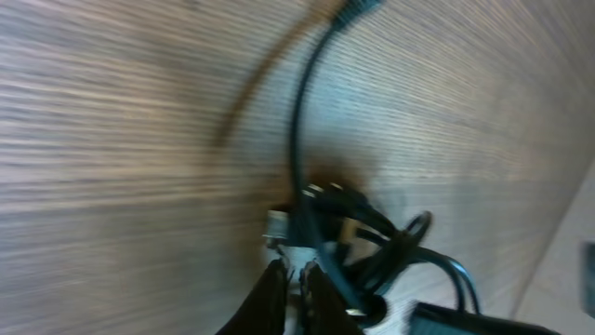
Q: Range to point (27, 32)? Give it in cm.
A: 8.3 cm
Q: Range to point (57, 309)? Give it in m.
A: 0.113 m
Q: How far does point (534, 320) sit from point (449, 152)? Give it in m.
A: 0.728 m
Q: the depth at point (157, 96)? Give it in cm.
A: 10.7 cm
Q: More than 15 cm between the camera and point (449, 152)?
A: yes
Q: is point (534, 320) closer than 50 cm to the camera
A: no
